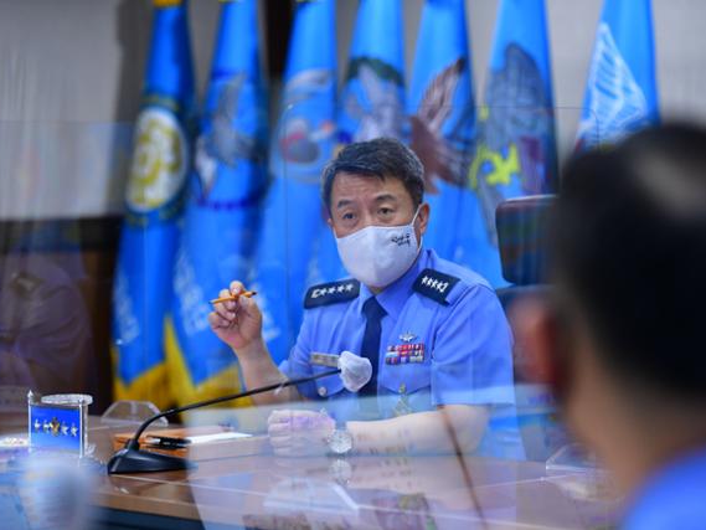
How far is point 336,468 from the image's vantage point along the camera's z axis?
4586 millimetres

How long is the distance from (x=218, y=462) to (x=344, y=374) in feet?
1.36

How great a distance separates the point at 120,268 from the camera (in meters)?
9.36

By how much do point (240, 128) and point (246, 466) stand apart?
438 centimetres

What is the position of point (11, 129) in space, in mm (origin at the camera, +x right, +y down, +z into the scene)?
(-1142, -453, 8432)

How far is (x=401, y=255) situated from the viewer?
189 inches

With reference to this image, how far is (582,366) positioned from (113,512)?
3.39 metres

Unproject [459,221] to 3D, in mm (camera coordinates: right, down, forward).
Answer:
(206, -84, 4863)

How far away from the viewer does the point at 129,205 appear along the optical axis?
9.67m

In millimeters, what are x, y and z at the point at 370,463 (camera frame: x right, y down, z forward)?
(32, 365, 4629)

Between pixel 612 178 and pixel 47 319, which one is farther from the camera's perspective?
pixel 47 319

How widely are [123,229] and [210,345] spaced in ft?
6.07

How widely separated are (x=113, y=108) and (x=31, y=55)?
42cm

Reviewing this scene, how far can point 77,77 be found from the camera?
10830 millimetres

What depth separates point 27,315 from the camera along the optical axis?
7994 millimetres

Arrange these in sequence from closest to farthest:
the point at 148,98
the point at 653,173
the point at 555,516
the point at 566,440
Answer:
1. the point at 653,173
2. the point at 555,516
3. the point at 566,440
4. the point at 148,98

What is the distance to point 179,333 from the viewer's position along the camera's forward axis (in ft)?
29.8

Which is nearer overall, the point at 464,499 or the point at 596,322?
the point at 596,322

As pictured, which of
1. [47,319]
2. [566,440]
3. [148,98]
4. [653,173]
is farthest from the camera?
[148,98]

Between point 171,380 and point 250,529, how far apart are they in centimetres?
505

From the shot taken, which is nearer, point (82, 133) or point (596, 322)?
point (596, 322)

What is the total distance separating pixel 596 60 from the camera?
7.76 m

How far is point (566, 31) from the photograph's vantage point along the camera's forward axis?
841 cm
